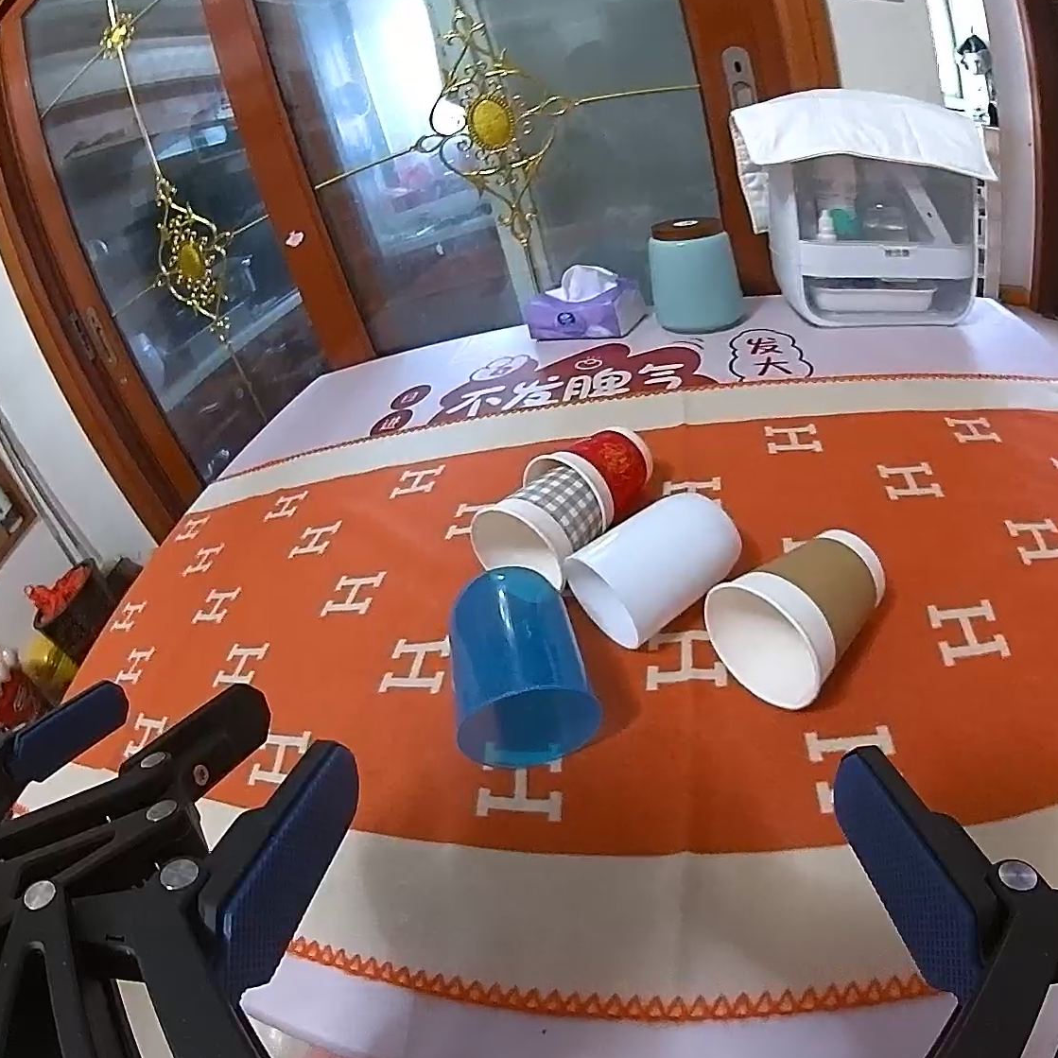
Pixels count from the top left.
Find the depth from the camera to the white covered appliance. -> 50.3 cm
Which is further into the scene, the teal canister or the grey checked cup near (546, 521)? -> the teal canister
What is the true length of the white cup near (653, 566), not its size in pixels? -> 10.2 cm
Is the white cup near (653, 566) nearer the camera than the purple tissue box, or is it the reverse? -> the white cup
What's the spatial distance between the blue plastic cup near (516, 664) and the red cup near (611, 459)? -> 17.9 cm
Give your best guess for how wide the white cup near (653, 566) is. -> 6.1 cm
